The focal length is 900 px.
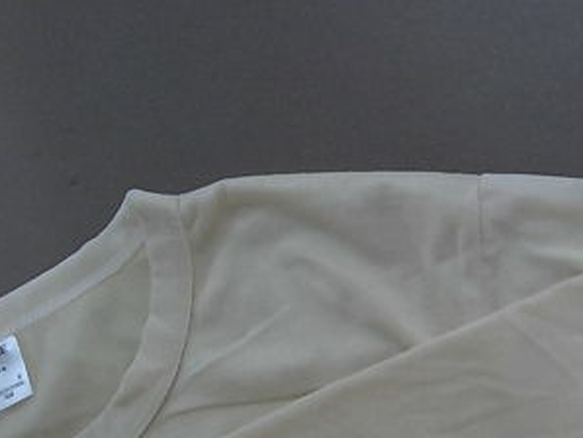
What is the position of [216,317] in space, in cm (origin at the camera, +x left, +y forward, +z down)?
(2.8, 34.0, 3.7)

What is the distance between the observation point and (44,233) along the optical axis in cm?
37.1

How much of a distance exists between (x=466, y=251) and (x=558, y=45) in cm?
7.9

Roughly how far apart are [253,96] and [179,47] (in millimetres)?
38

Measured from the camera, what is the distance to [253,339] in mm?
334

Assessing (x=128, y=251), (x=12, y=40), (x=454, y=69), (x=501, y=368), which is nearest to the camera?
(x=501, y=368)

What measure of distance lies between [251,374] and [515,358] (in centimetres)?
9.7

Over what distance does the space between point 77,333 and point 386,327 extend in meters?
0.12

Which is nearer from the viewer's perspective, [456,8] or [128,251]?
[456,8]

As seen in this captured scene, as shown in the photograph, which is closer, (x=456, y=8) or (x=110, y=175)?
(x=456, y=8)

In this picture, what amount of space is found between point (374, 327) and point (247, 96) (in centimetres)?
10.1

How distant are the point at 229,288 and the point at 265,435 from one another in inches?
2.19

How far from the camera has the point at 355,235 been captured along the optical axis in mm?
324

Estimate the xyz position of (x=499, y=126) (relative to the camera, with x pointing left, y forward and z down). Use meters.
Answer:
(-0.073, 0.316, -0.033)

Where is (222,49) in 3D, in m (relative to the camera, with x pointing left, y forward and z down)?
(0.026, 0.355, -0.065)

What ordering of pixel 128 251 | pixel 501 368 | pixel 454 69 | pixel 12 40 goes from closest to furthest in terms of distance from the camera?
pixel 501 368, pixel 454 69, pixel 128 251, pixel 12 40

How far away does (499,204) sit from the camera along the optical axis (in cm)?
30.7

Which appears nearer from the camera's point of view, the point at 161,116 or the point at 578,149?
the point at 578,149

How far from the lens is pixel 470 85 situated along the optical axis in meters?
0.32

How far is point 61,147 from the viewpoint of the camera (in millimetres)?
373

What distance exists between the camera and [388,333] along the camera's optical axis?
316mm

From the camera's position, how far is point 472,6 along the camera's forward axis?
32.5 cm

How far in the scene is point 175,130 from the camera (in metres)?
0.36
